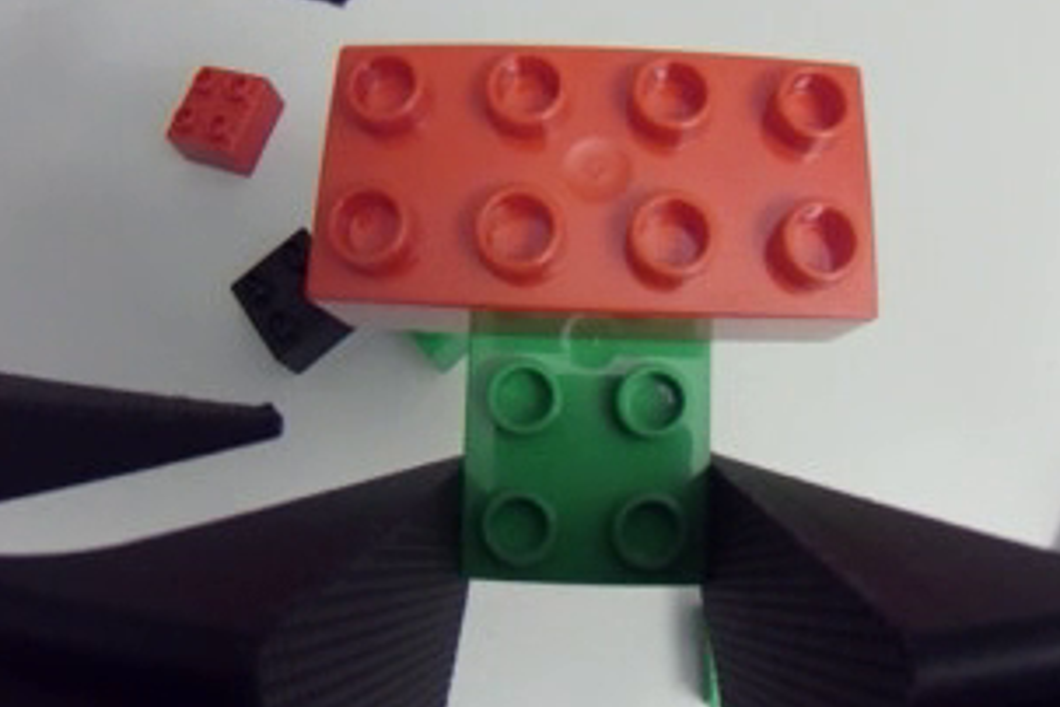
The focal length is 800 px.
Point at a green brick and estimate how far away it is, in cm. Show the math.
Position in the image: (592, 386)
Opposite edges: (465, 447), (706, 453)
Span in pixels = sqrt((706 - 465)^2 + (453 - 447)^2) = 241 px
Physical span ≈ 3.0 cm
Depth = focal length * physical span / span in pixels = 800 * 3.0 / 241 = 10.0 cm
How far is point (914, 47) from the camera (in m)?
0.279
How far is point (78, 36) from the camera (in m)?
0.298
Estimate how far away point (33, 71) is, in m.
0.293
